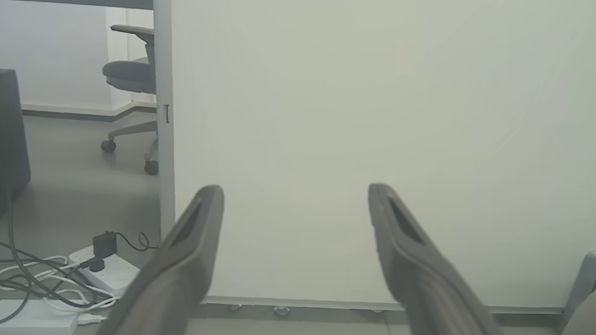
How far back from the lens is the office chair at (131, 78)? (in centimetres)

177.5 centimetres

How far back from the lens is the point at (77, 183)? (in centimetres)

159.3 centimetres

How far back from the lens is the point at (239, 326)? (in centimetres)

85.9 centimetres

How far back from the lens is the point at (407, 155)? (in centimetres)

73.2 centimetres

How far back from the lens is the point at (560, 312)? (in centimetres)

90.2 centimetres

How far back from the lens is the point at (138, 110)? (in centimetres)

294.0 centimetres

